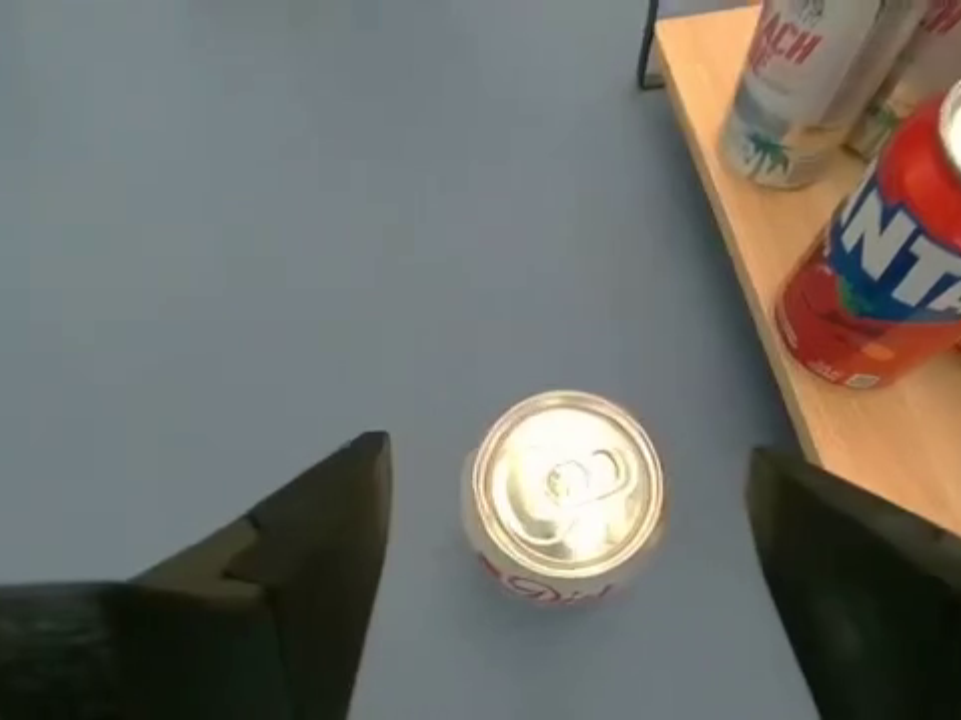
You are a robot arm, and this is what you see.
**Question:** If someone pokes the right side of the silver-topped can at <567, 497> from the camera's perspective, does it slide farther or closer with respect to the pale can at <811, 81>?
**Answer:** farther

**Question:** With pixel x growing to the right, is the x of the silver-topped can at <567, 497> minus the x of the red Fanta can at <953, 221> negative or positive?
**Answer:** negative

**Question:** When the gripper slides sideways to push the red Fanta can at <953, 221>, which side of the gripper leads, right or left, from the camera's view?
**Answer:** right

